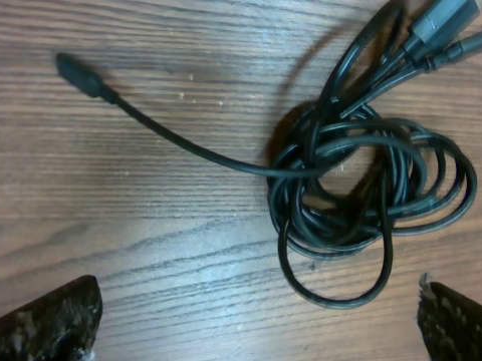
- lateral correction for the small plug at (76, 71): left
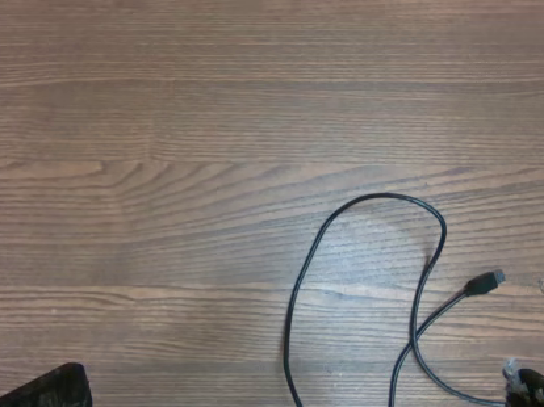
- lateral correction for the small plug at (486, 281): right
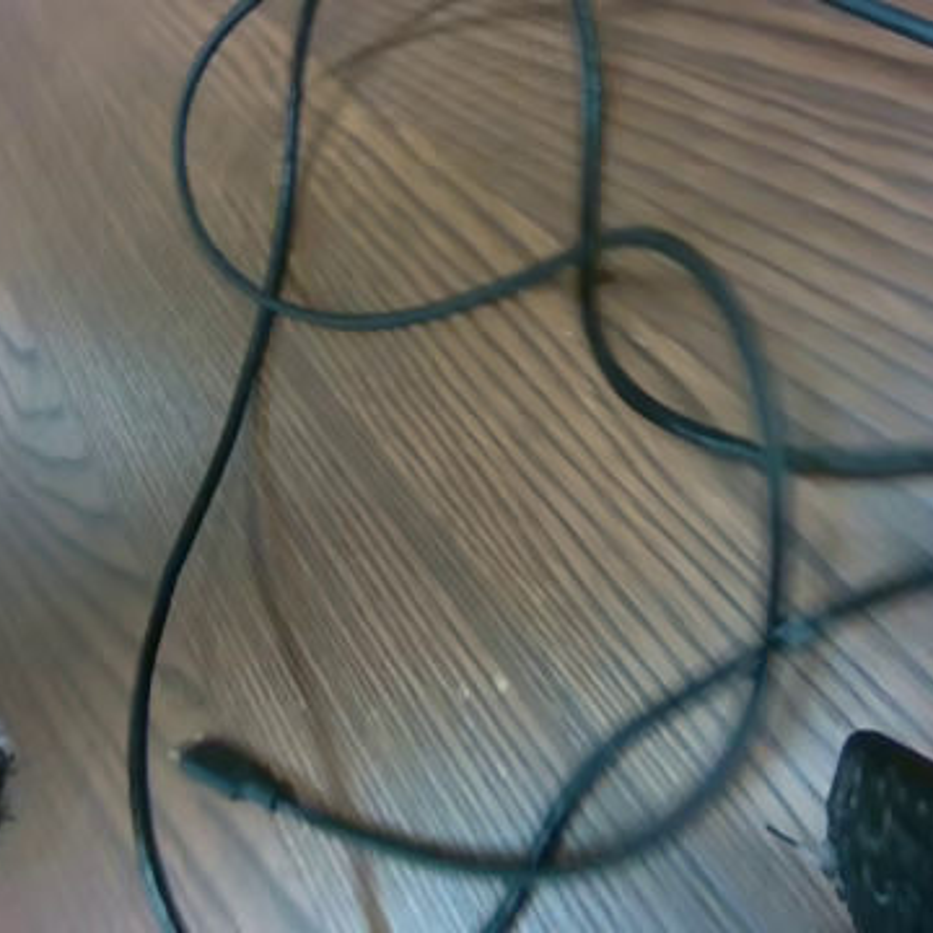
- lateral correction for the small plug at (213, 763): left
